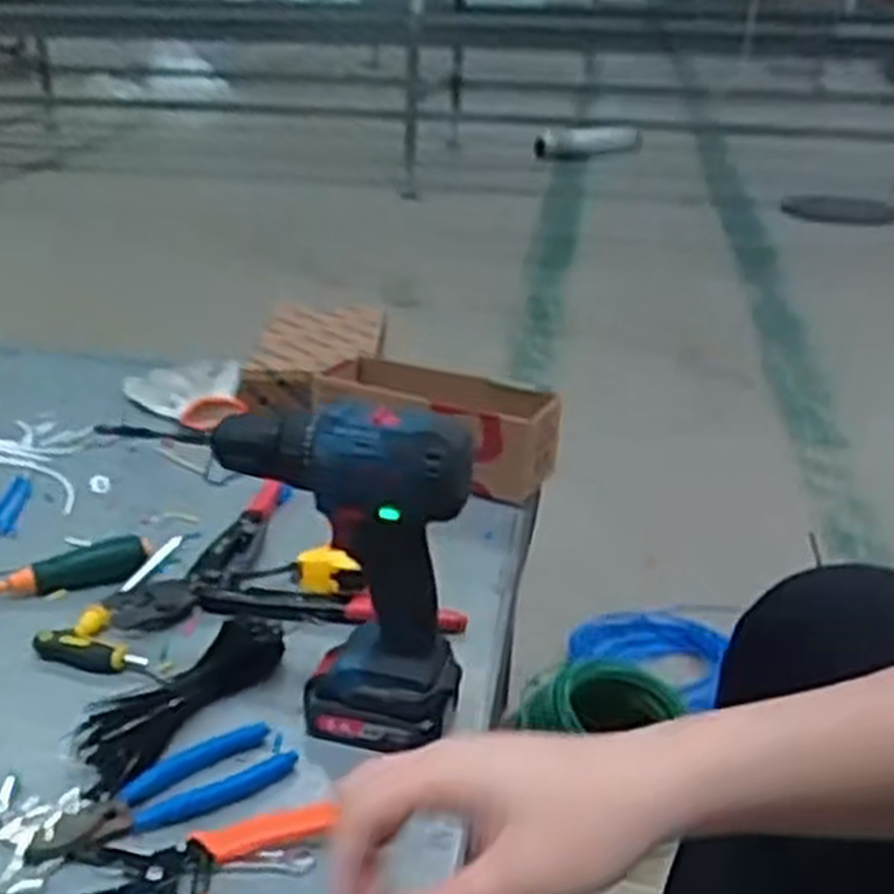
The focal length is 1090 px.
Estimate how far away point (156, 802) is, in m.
0.642
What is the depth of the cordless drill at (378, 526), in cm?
67.7
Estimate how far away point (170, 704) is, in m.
0.714
